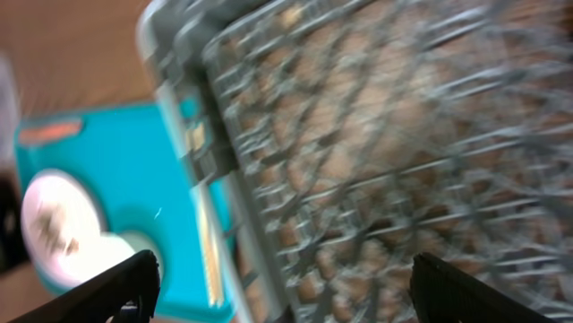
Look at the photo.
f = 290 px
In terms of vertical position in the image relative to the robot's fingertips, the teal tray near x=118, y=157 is further up.
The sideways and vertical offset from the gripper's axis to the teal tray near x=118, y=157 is 24.8 centimeters left and 10.4 centimeters down.
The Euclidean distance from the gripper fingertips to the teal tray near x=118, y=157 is 41.8 centimeters.
